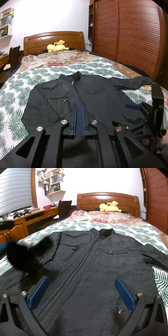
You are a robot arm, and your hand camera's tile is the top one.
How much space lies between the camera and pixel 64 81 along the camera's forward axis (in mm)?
541

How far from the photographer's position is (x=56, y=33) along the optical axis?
1.471m

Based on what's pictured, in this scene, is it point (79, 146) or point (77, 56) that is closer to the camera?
point (79, 146)

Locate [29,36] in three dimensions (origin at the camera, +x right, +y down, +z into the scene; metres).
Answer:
(-1.217, -1.087, 1.227)

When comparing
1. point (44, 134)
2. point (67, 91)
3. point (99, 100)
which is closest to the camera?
point (44, 134)

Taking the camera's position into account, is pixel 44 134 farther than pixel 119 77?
No

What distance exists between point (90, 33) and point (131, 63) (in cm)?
144.6

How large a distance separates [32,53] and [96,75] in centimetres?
149.5

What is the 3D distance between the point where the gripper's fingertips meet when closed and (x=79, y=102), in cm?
26.6

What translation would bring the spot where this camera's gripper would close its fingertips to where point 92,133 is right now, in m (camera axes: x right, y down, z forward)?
(0.015, 0.009, -0.064)

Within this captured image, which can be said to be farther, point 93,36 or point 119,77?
point 93,36

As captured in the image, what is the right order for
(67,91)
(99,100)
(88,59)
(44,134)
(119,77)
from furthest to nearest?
(88,59) > (119,77) > (67,91) > (99,100) > (44,134)

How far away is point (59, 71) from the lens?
2.397 ft

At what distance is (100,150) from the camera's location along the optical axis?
0.041 meters

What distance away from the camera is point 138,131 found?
0.128m

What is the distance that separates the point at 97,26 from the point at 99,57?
905 mm

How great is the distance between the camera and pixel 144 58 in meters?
0.687

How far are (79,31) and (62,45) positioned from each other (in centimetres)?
66.8

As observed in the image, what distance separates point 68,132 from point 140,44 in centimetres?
105.0

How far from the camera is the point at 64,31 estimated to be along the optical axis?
5.058 feet

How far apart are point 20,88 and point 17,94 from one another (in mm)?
68

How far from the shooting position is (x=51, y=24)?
1340mm

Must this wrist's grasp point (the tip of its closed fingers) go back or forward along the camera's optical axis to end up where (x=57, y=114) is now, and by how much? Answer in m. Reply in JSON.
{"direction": "forward", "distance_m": 0.179}

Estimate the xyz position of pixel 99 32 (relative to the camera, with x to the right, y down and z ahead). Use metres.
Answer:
(0.318, -1.036, 1.348)

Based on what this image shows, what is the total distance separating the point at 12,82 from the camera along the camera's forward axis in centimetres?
52.4

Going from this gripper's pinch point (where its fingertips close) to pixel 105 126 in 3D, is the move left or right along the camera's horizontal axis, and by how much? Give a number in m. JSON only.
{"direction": "right", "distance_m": 0.028}

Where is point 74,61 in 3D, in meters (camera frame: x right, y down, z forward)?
(-0.135, -0.317, 1.064)
